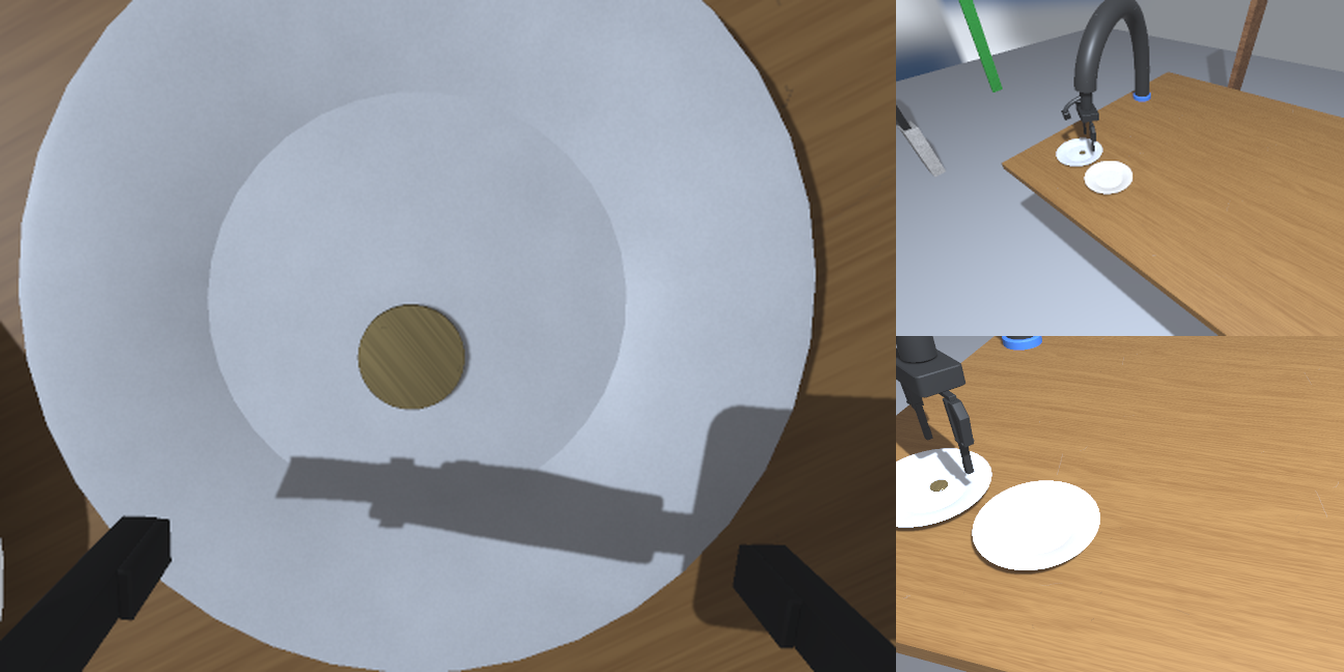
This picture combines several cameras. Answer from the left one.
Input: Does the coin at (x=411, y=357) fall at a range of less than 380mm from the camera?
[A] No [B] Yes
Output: B
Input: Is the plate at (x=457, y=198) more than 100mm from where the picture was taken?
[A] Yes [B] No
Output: A
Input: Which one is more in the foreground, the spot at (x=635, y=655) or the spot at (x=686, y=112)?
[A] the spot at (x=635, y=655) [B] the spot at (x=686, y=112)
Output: B
